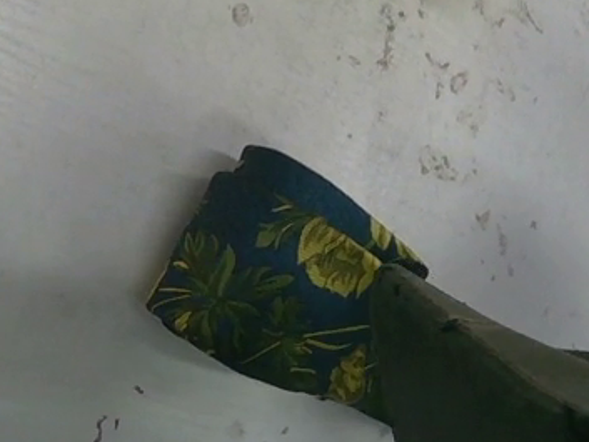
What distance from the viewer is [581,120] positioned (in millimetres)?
333

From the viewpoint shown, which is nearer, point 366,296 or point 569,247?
point 366,296

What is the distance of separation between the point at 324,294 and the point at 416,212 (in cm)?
10.0

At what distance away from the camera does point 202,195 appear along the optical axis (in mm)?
218

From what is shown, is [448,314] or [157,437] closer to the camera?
[448,314]

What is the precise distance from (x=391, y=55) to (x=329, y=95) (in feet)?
0.102

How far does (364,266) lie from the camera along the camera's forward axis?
0.191 meters

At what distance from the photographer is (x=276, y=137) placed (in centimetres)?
23.3

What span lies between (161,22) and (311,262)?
8.1cm

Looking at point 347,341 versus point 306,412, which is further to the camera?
point 306,412

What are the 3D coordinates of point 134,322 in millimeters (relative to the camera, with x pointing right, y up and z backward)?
(-47, -30, -209)

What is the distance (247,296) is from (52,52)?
8.2cm

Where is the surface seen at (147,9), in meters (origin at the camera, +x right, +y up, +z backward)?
(-0.042, 0.060, -0.199)

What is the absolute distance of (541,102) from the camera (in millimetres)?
314

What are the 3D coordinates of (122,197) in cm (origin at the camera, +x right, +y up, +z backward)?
(-4.9, 0.7, -20.2)

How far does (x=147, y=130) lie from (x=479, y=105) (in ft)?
0.469

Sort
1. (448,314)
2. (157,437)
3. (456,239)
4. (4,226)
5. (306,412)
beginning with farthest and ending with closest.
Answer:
1. (456,239)
2. (306,412)
3. (157,437)
4. (4,226)
5. (448,314)

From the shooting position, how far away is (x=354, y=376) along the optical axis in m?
0.200

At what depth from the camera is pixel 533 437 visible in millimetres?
83

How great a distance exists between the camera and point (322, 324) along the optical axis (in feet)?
0.615

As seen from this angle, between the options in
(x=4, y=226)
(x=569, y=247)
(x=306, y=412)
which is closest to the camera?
(x=4, y=226)

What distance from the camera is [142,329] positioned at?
0.693 feet

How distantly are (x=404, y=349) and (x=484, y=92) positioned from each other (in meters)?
0.185
